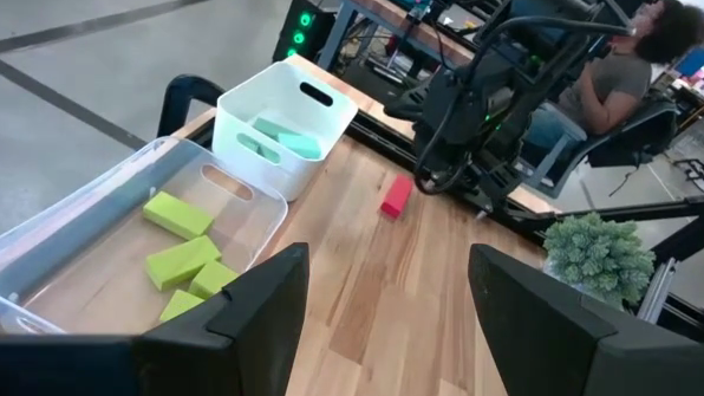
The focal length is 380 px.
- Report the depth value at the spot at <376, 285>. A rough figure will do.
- Approximately 45 centimetres.
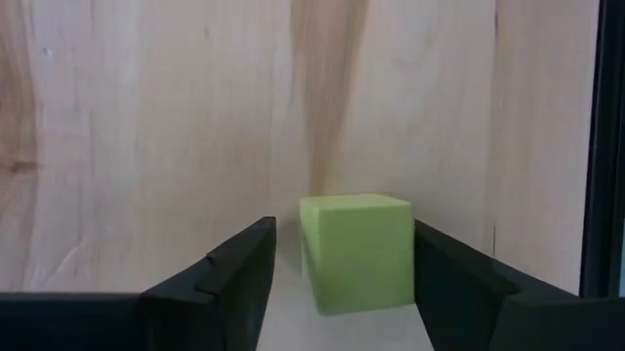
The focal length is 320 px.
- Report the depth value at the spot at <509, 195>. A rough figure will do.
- Approximately 13 centimetres.
